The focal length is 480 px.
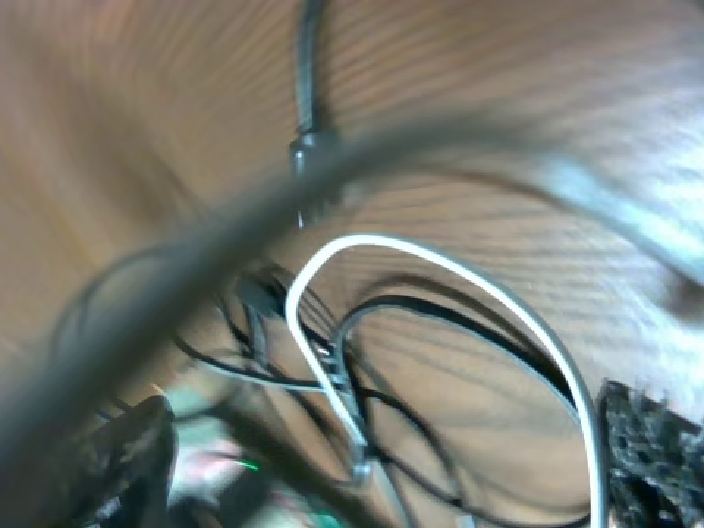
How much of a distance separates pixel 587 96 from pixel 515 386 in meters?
0.097

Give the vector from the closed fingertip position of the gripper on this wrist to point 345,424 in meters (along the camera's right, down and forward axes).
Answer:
(-0.008, 0.071, 0.217)

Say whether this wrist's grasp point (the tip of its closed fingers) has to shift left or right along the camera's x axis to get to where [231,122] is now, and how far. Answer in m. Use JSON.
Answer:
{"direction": "left", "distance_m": 0.052}

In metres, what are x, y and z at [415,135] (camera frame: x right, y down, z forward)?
(0.016, -0.033, 0.121)

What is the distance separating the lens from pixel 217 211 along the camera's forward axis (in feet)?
0.863

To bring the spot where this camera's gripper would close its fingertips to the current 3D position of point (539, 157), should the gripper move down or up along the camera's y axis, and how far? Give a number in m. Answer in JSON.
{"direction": "up", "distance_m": 0.057}

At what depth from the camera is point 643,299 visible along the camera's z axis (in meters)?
0.099

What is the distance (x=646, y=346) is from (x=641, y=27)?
0.224 ft

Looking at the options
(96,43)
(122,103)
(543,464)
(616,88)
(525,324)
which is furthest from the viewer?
(122,103)

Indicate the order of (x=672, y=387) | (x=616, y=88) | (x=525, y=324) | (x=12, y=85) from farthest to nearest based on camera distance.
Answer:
(x=12, y=85)
(x=525, y=324)
(x=672, y=387)
(x=616, y=88)

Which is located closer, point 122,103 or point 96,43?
point 96,43

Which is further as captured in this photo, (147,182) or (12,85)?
(12,85)

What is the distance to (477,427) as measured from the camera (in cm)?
18.4

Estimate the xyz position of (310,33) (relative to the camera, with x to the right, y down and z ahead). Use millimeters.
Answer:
(-11, -63, 129)

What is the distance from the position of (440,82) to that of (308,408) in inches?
11.75

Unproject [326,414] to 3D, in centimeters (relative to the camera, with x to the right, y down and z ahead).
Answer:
(-1.8, 10.5, 33.2)

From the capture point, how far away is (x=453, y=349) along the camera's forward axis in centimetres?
16.5

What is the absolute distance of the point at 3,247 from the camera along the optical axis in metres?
0.828

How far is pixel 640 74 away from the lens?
7.6 centimetres

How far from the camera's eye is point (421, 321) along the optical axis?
0.560 ft

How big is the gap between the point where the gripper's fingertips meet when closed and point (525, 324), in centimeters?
6.0

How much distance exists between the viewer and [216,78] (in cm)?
18.1

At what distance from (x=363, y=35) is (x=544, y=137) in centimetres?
5.2

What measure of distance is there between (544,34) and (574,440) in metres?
0.118

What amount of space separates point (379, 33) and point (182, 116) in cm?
14.3

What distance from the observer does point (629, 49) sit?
7.5 centimetres
